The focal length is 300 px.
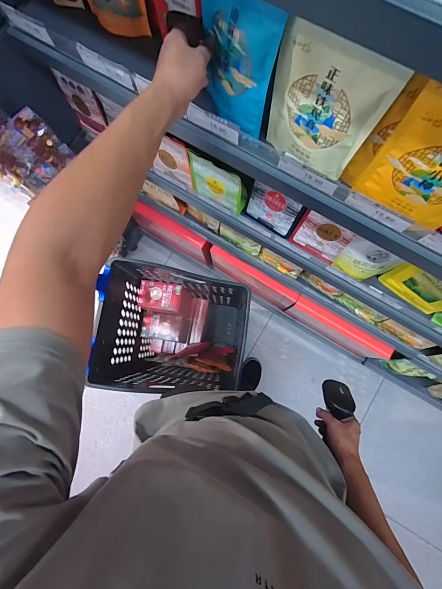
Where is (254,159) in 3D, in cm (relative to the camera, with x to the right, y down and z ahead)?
(5.6, -22.9, 50.5)

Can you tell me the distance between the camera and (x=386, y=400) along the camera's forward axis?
1.40m

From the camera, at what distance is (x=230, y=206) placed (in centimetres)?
76.5

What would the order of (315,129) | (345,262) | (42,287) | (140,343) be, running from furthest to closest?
1. (140,343)
2. (345,262)
3. (315,129)
4. (42,287)

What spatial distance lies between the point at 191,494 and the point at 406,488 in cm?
158.1

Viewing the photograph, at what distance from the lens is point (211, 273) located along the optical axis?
4.596 feet

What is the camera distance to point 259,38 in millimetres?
341

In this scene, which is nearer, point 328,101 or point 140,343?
point 328,101

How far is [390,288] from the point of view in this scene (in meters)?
0.75

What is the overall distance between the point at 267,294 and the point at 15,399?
4.185 ft

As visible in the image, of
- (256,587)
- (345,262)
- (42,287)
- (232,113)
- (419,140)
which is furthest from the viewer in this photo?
(345,262)

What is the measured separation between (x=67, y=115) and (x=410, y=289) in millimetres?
964

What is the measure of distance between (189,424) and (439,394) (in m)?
1.26

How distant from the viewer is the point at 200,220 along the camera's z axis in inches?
40.24

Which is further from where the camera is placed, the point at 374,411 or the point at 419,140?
the point at 374,411

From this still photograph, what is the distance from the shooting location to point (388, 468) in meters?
1.39

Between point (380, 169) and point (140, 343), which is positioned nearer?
point (380, 169)

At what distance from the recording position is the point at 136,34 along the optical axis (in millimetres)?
526

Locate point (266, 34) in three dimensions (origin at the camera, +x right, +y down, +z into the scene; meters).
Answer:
(0.051, -0.290, 0.331)

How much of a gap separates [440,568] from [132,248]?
199.1 centimetres

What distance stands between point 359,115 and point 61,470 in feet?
1.49

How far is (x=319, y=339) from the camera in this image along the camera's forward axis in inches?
56.07

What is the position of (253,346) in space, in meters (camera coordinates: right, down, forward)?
(0.161, 0.253, 1.458)
